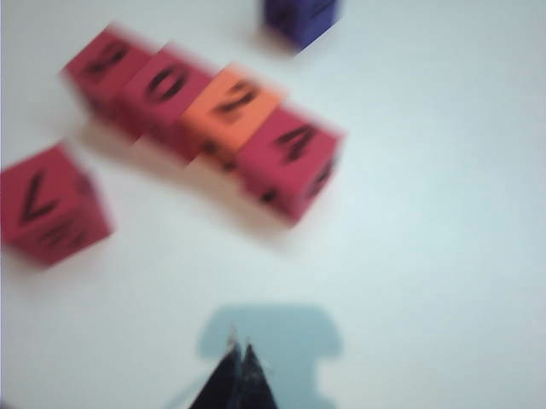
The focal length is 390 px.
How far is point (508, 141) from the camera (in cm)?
30.2
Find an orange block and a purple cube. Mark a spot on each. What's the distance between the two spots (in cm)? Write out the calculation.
Orange block: at (230, 110), depth: about 26.0 cm
Purple cube: at (302, 20), depth: about 31.7 cm
Offset across the image: about 10.0 cm
Depth offset = 31.7 - 26.0 = 5.7 cm
Total distance = sqrt(offset across the image^2 + depth offset^2) = sqrt(10.0^2 + 5.7^2) = 11.5 cm
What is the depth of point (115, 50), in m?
0.285
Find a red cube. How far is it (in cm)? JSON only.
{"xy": [108, 61], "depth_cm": 28.1}
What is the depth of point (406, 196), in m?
0.286
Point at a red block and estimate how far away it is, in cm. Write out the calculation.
Position in the image: (54, 217)
Opposite edges: (22, 162), (68, 255)
Apparent size = sqrt((68 - 22)^2 + (255 - 162)^2) = 104 px
True size: about 6.9 cm
Distance from the camera = focal length * true size / apparent size = 390 * 6.9 / 104 = 25.9 cm
